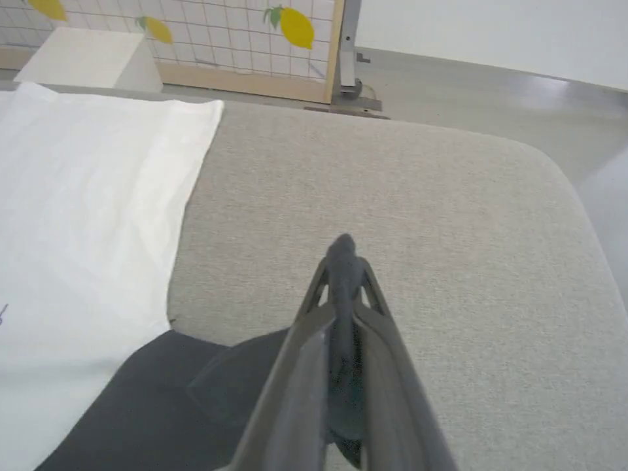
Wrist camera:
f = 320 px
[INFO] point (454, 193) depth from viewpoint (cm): 35
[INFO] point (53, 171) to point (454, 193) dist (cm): 41
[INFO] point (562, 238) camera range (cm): 34
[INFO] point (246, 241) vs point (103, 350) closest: point (103, 350)
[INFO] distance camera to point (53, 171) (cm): 31
